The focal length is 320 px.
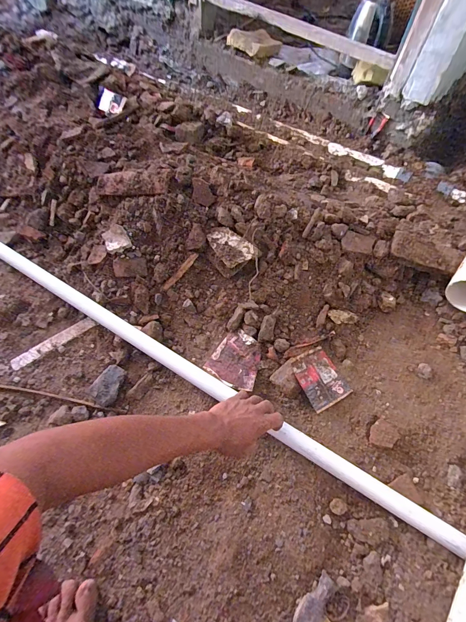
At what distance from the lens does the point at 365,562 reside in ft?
1.611

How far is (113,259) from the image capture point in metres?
0.705

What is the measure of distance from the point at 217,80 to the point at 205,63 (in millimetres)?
83

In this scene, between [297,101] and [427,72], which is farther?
[297,101]

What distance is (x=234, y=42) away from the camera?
122.0 centimetres

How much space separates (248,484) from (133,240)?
21.24 inches

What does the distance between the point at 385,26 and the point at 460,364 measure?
1082 millimetres

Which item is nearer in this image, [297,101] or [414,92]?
[414,92]

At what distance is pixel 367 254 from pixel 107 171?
63.6 cm

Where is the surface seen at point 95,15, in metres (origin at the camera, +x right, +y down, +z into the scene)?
(-0.621, -1.332, 1.452)

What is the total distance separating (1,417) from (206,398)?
1.275ft

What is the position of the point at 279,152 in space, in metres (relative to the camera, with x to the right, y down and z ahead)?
(0.155, -0.531, 1.082)

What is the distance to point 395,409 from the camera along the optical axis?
2.017 ft

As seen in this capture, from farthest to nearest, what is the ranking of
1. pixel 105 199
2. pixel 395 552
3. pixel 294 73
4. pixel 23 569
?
pixel 294 73 > pixel 105 199 > pixel 395 552 > pixel 23 569

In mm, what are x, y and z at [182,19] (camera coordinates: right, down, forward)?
(-199, -1141, 1262)

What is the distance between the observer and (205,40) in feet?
4.135

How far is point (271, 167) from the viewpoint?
1.030 m

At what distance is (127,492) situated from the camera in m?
0.547

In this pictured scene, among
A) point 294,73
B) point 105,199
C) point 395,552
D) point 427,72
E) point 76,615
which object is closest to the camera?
point 76,615

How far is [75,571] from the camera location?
492 millimetres

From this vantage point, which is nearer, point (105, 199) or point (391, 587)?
point (391, 587)

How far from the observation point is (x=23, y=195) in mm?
836

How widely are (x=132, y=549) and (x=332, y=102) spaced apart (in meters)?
1.349
